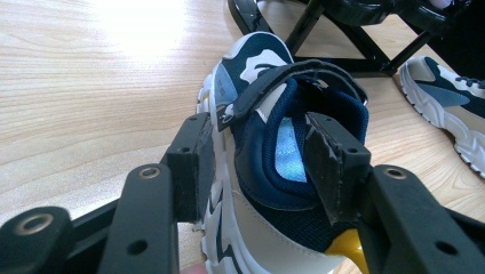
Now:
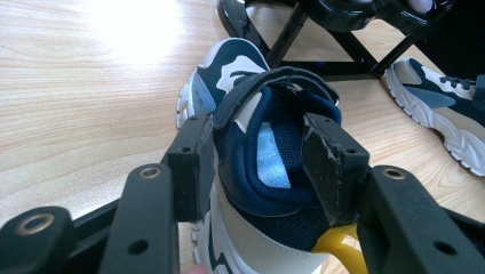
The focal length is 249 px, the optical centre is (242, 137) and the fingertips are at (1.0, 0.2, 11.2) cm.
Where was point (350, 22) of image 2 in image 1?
[367, 16]
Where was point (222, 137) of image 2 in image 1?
[241, 126]
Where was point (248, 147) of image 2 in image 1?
[268, 138]
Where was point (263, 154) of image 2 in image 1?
[282, 149]
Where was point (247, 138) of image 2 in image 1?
[268, 128]
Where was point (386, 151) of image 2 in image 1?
[398, 151]
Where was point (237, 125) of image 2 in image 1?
[258, 115]
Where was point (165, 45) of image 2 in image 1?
[173, 37]
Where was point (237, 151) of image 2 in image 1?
[256, 140]
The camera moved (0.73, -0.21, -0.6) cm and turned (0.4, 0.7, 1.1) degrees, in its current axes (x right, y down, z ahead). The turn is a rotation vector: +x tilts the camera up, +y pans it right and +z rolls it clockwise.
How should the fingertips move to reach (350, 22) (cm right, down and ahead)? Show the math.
Same point in image 1: (367, 16)
Lens distortion: small
Without the rotation = (367, 16) rotated by (-0.4, -0.7, -1.1) degrees = (361, 17)
Shift in x = 361 - 350 = 11 px
Pixels from centre = 361 - 242 = 119 px
Depth = (focal length * move right - pixels from centre * move ahead) / shift = (249 * 0.73 - 119 * (-0.6)) / 11 = (181.77 - (-71.4)) / 11 = 253.17 / 11 = 23.0 cm
Right of the camera ≈ 10.1 cm
Down from the camera ≈ -10.8 cm
From the fingertips = (right, down, depth) - fingertips = (10.1, -10.8, 23.0) - (1.0, 0.2, 11.2) = (9.1, -11.0, 11.8) cm
Between the fingers? no
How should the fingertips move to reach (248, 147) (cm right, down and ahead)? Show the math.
Same point in image 1: (268, 138)
Lens distortion: small
Without the rotation = (268, 138) rotated by (-0.4, -0.7, -1.1) degrees = (265, 139)
Shift in x = 265 - 248 = 17 px
Pixels from centre = 265 - 242 = 23 px
Depth = (focal length * move right - pixels from centre * move ahead) / shift = (249 * 0.73 - 23 * (-0.6)) / 17 = (181.77 - (-13.8)) / 17 = 195.57 / 17 = 11.5 cm
Right of the camera = (x - centre x) * depth / focal length = (248 - 242) * 11.5 / 249 = 0.3 cm
Down from the camera = (y - centre y) * depth / focal length = (147 - 137) * 11.5 / 249 = 0.5 cm
From the fingertips = (right, down, depth) - fingertips = (0.3, 0.5, 11.5) - (1.0, 0.2, 11.2) = (-0.7, 0.3, 0.3) cm
Between the fingers? yes
